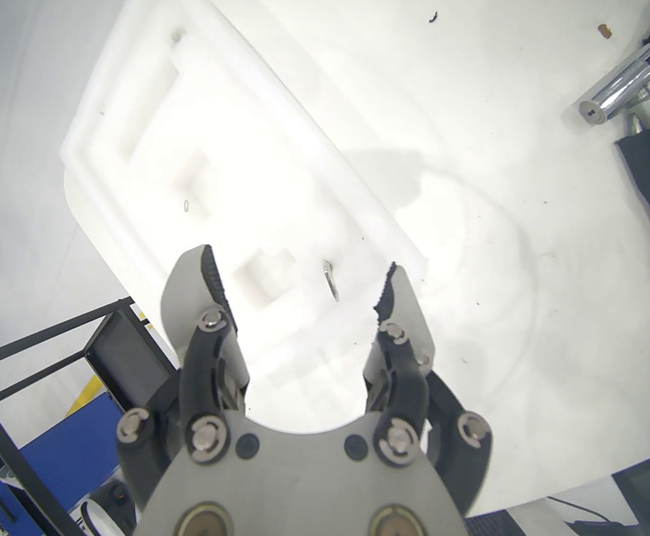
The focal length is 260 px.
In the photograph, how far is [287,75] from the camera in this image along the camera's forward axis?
186 mm

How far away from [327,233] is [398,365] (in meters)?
0.121

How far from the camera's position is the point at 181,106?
17.7 centimetres

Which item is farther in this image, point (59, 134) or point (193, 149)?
point (59, 134)

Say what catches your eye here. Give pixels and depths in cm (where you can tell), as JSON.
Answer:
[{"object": "small metal key", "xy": [331, 281]}, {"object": "white foam tray", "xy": [137, 115], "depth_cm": 18.9}, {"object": "cylinder", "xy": [616, 90]}]

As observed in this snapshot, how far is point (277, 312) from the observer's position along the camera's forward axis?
7.92 inches

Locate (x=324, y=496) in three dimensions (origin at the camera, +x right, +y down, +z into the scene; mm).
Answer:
(0, 48, 51)

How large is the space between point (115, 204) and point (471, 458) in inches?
11.78

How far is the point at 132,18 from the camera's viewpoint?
16.5 cm

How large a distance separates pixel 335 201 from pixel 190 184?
0.382 feet

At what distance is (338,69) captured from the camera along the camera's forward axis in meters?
0.177

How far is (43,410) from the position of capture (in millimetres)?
1844

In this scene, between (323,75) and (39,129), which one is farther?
(39,129)

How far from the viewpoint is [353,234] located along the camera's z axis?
7.70 inches

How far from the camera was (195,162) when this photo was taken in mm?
187

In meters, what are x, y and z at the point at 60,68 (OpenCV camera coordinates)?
(-1.212, -0.928, 0.952)

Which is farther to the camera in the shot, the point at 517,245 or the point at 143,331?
the point at 143,331

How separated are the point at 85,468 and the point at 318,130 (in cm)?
214.9
